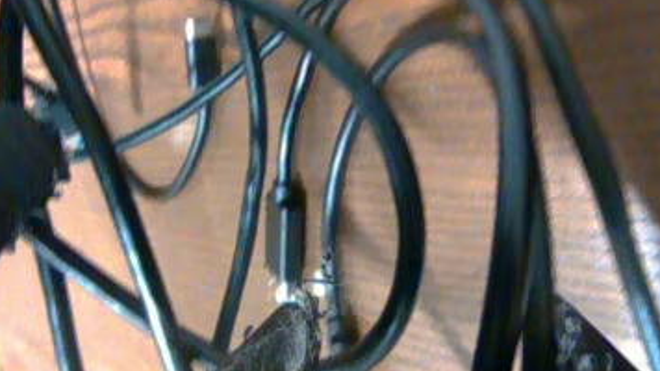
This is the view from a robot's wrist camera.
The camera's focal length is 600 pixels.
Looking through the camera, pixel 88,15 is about 29.7 centimeters away.
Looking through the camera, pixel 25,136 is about 11.9 centimeters away.
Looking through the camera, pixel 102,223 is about 34.3 centimeters away.
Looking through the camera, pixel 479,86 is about 13.2 centimeters away.
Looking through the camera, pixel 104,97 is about 30.3 centimeters away.
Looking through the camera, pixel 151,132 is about 26.3 centimeters away.
